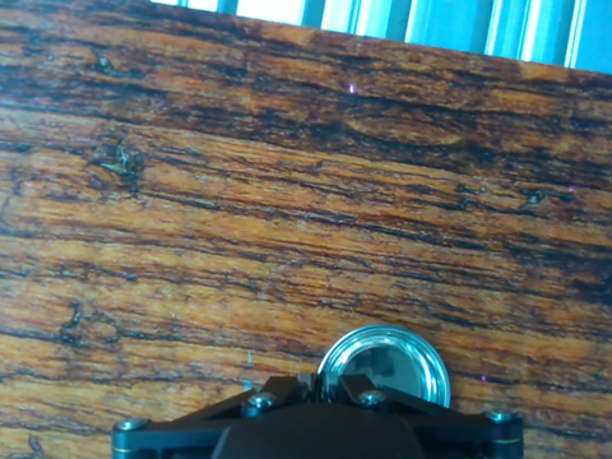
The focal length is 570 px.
The surface at (x=409, y=244) and the surface at (x=436, y=378) sit about 64 mm from each other.
The Euclidean distance from the surface at (x=548, y=204) to the surface at (x=430, y=142) measures 64 mm.
From the viewpoint of this photo, the surface at (x=409, y=244) is 272 mm away.
The 3D distance between the surface at (x=519, y=112) and the surface at (x=448, y=115) comes to 34 mm.
From the viewpoint of this photo, the surface at (x=436, y=378) is 241 mm away.
